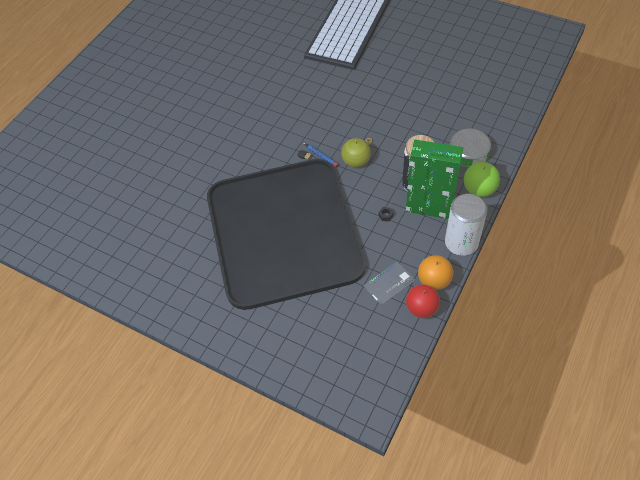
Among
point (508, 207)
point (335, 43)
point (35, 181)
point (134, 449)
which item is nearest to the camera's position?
point (35, 181)

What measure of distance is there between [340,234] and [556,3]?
2.075 metres

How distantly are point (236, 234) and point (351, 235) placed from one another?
0.234 meters

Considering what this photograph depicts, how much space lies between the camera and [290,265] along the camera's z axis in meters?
1.339

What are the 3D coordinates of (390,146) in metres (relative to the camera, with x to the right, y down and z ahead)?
(0.155, -0.205, 1.494)

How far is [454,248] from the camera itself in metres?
1.316

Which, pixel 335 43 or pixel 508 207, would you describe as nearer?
pixel 335 43

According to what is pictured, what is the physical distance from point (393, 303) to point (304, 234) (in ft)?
0.766

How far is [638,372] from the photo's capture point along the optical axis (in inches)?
78.96

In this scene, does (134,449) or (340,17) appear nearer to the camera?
(340,17)

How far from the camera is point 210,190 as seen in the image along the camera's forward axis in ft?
4.714

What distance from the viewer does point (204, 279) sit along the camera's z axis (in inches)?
52.58

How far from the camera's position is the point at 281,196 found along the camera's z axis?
143.2 cm

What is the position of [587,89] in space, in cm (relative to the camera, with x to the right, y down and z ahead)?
(103.3, -58.1, 263.0)

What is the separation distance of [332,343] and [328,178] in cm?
38.0

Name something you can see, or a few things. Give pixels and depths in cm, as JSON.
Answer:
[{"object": "can", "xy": [472, 146], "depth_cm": 143.6}, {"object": "card", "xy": [389, 283], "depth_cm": 130.7}]

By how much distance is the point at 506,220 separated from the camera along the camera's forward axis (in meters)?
2.322

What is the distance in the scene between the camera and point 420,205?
136.6 cm
